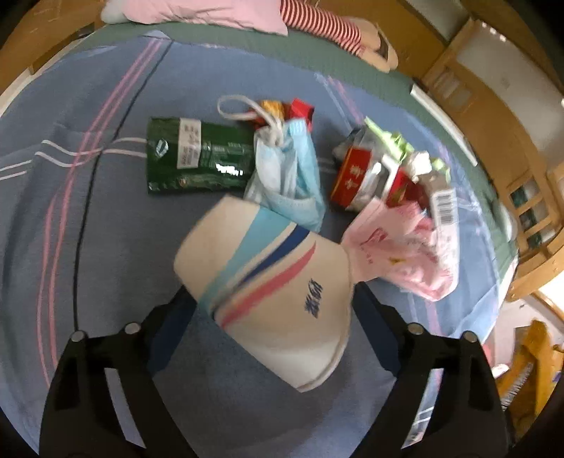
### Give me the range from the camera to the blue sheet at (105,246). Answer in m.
0.113

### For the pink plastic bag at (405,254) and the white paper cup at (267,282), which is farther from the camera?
pink plastic bag

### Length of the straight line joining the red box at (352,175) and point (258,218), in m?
0.108

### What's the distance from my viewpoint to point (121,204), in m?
0.129

